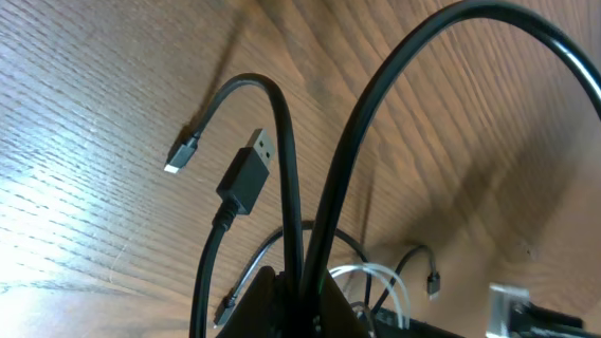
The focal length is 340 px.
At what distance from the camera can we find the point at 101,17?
0.15 metres

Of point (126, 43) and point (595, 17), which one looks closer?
point (126, 43)

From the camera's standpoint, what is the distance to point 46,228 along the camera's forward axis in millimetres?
186

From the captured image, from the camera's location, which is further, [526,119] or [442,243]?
[442,243]

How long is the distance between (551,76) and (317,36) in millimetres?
233

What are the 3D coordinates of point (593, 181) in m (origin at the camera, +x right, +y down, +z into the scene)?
(0.375, 0.016, 0.443)

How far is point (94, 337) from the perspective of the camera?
0.788 ft

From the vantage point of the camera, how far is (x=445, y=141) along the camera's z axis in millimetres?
284

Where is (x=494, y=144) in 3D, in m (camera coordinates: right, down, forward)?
(0.177, -0.023, 0.315)

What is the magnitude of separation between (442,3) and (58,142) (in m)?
0.23

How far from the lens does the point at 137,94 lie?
17.0cm

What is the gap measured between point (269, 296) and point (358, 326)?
0.02 metres

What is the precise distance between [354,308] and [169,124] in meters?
0.27

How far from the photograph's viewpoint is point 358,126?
0.254ft

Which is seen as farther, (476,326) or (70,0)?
(476,326)

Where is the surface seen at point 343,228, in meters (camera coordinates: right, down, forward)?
(0.036, 0.050, 0.289)

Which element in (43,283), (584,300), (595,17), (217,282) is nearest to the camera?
(43,283)

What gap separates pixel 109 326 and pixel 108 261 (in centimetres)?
6.3

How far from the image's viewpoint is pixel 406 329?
0.29m

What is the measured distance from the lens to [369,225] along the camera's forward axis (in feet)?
0.99

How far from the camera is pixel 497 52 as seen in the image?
0.844 ft

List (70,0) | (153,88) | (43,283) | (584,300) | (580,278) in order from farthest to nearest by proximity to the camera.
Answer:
(584,300), (580,278), (43,283), (153,88), (70,0)

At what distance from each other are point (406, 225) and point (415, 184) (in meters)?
0.05
